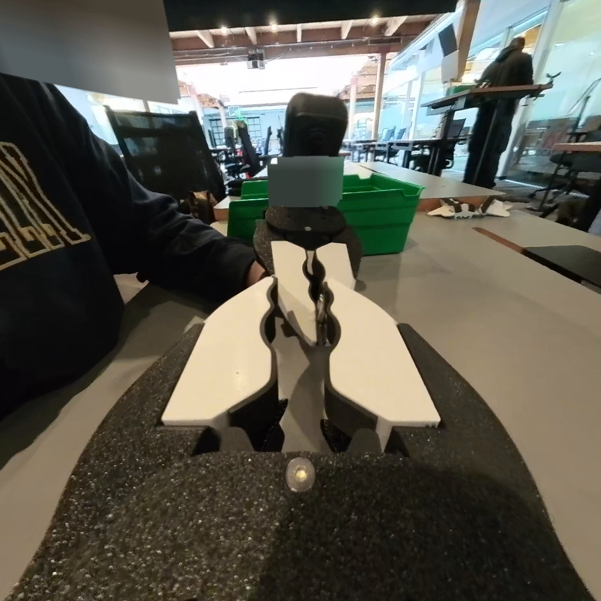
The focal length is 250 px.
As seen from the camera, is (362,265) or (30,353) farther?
(362,265)

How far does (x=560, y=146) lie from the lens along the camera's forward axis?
61.54 inches

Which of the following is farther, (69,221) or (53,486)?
(69,221)

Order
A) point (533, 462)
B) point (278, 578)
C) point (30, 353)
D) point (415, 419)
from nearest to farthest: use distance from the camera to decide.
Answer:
point (278, 578) → point (415, 419) → point (533, 462) → point (30, 353)

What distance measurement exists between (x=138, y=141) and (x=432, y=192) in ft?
4.091

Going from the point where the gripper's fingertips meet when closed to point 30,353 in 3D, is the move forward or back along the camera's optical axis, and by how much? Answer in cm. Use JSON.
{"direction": "forward", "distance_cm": 5.7}

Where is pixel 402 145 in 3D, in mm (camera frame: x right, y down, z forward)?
(1652, -2520, 4089)

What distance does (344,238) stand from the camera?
0.219 m

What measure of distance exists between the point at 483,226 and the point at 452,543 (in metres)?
0.634

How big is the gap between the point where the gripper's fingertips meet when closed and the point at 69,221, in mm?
249

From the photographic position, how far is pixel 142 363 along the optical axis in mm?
238

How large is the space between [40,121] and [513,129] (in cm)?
637.8

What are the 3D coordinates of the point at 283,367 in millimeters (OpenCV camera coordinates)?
(-16, 60, 227)

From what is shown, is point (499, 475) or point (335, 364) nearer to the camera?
point (499, 475)

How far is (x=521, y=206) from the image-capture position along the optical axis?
305.5 centimetres

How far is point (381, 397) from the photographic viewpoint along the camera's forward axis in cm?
6.7

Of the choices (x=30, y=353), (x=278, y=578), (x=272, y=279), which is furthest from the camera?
(x=30, y=353)

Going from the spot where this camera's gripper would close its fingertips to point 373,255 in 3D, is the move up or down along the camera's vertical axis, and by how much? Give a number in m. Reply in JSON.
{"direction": "up", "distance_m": 0.066}

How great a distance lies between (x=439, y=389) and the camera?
0.226ft

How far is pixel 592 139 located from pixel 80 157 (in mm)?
4939

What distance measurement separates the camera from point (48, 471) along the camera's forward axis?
6.31 inches

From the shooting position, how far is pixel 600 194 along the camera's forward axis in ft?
5.427

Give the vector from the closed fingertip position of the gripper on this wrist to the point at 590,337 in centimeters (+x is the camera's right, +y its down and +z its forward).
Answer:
(27.5, 4.5, 9.6)

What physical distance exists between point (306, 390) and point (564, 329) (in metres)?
0.266

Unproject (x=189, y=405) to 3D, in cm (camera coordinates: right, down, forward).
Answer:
(-2.9, 2.7, 6.5)

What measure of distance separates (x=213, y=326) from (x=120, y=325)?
266 mm

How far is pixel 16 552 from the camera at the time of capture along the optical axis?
0.421 feet
